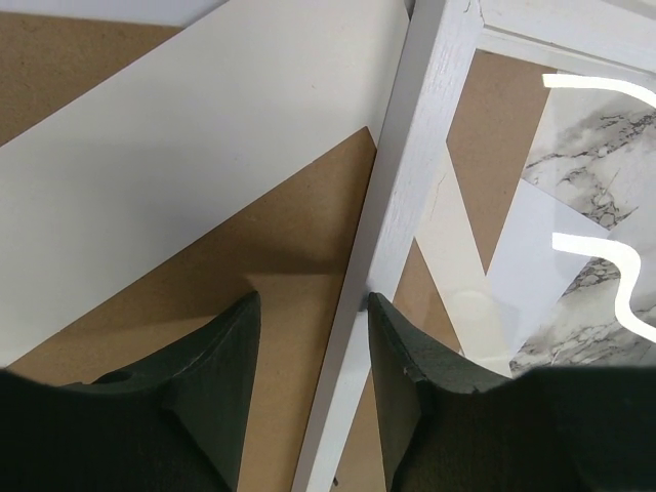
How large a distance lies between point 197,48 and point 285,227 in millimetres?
60

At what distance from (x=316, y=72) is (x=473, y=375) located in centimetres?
9.2

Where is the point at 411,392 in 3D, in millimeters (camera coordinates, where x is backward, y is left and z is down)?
(-68, -14, 24)

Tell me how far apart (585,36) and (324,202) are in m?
0.114

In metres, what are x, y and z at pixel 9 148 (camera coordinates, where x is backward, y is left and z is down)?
(-0.098, 0.079, -0.025)

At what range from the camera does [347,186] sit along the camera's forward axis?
0.140m

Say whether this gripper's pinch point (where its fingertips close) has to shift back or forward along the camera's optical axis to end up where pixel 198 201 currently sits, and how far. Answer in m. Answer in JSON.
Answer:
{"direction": "back", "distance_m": 0.026}

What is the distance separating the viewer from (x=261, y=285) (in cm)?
14.8

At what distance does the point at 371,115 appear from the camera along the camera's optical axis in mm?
130

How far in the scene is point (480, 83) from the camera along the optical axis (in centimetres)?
14.1

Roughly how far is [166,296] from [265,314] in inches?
1.48

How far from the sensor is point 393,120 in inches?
5.11

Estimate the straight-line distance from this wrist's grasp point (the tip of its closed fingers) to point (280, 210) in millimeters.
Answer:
37

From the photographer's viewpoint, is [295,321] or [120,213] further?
[295,321]

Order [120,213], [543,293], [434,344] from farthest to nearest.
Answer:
[543,293] > [120,213] > [434,344]

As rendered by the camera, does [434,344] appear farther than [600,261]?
No

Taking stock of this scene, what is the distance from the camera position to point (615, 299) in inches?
10.71

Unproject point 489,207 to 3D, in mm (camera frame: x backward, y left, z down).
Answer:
(-174, -69, -19)

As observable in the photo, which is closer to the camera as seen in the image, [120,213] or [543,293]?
[120,213]

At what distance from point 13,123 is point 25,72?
0.013m

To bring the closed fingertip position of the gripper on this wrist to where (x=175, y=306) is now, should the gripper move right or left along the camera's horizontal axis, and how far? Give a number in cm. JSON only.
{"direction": "left", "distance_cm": 4.7}

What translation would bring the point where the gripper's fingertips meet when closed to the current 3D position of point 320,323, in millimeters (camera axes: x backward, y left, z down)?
(-20, -2, 12)

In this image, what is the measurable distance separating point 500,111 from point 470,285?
83 mm

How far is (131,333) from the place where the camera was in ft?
0.451

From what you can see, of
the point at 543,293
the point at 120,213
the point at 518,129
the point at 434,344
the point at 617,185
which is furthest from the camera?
the point at 543,293

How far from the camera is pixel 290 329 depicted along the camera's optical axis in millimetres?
165

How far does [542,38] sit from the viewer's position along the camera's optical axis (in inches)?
5.48
